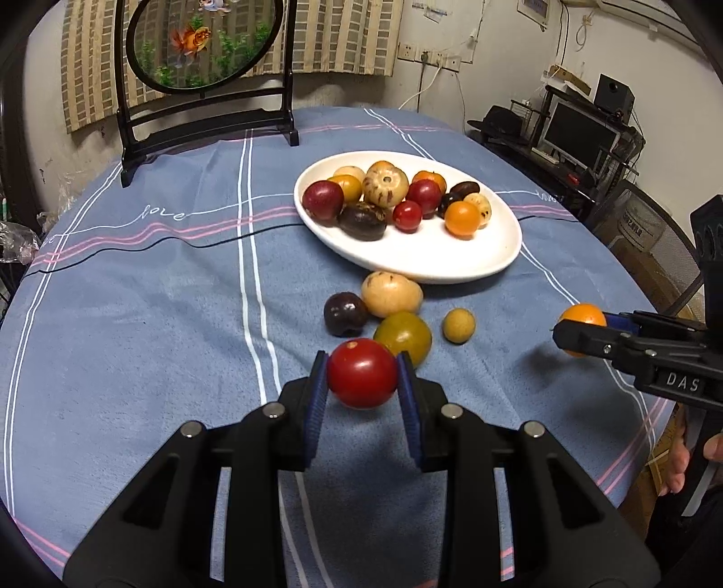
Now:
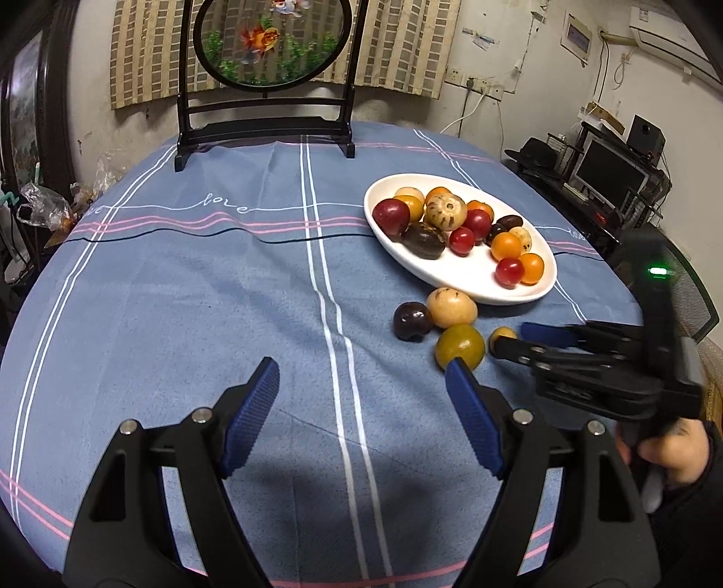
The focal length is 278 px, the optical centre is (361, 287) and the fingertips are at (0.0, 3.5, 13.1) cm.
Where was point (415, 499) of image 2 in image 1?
[355, 517]
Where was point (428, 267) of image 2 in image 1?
[362, 250]
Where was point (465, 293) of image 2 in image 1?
[405, 275]
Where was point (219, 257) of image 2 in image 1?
[150, 270]
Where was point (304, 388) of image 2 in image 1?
[231, 400]
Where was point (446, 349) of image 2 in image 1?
[383, 343]
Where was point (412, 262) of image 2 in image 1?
[343, 247]
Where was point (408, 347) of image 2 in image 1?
[342, 344]
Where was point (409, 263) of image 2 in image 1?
[341, 249]
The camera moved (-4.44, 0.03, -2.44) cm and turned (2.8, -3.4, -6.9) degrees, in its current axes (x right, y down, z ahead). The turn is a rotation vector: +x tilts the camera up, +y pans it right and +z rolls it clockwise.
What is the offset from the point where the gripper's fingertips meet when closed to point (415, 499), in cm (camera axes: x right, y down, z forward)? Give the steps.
In image 1: (355, 517)
Lens distortion: too large to triangulate
Depth by eye: about 13.0 cm
Right of the camera: about 3.3 cm
Down from the camera: about 12.9 cm
From the fingertips = (right, down, depth) - fingertips = (3.3, 12.9, 13.0) - (0.0, 3.5, 13.1) = (3.3, 9.4, -0.1) cm
Between the fingers? no
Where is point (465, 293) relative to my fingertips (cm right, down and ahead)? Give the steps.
In image 1: (405, 275)
Lens distortion: too large to triangulate
Depth by eye: about 22.4 cm
Right of the camera: about 8.9 cm
Down from the camera: about 0.6 cm
From the fingertips = (right, down, depth) - fingertips = (8.9, 0.6, 22.4) - (0.0, 3.5, 13.1) = (8.9, -2.9, 9.3) cm
Between the fingers? no
